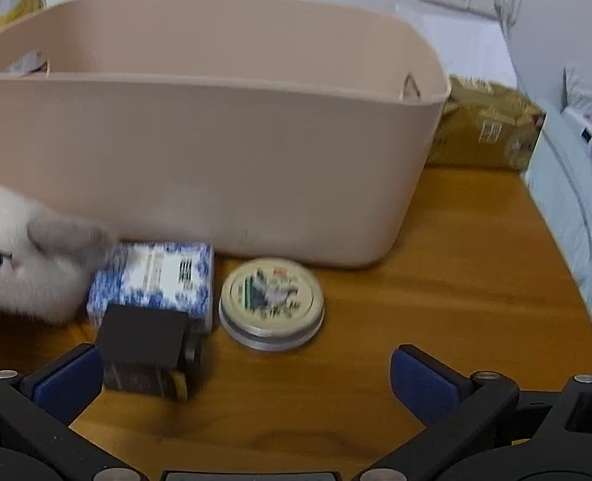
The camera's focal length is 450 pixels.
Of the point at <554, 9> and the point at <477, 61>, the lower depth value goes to the point at <477, 61>.
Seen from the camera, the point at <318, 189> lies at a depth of 222 mm.
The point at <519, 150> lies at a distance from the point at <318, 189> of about 258 mm.
